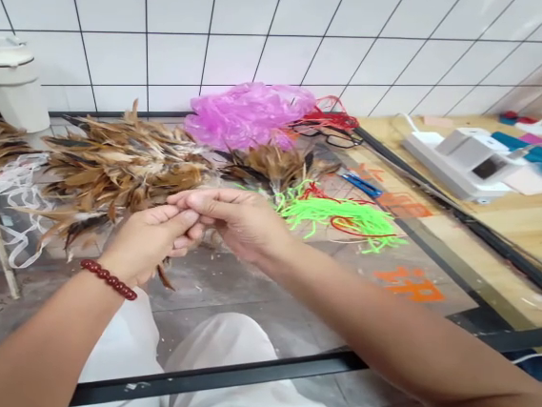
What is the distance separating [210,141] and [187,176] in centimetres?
16.2

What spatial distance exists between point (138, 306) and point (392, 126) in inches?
28.59

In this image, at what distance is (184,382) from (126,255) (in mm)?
147

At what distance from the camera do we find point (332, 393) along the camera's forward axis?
949 mm

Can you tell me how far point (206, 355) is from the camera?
0.46 meters

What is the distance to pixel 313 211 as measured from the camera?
1.444 ft

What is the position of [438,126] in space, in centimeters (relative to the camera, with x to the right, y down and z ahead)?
(33.5, -21.6, 82.8)

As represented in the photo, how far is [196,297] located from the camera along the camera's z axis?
0.99m

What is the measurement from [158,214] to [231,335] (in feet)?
1.33

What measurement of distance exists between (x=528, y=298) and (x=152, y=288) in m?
0.87

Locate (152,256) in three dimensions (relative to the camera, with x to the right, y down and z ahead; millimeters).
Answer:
(-98, 58, 233)

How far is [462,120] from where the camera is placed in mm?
883

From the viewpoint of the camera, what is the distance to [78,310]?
18.3 cm

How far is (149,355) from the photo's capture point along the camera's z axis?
1.317ft

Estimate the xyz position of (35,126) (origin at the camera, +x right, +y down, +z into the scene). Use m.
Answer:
(-0.386, -0.177, 0.426)

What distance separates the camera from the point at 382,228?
45.2 cm

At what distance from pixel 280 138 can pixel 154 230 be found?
0.33 metres

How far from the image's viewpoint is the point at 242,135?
1.631 ft
